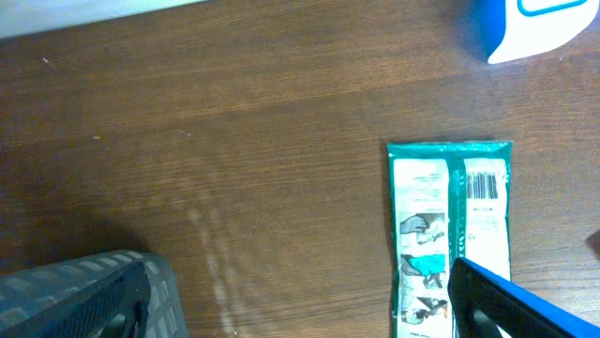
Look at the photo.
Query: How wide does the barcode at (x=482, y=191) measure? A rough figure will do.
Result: Approximately 3 centimetres
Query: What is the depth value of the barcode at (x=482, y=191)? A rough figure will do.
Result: Approximately 35 centimetres
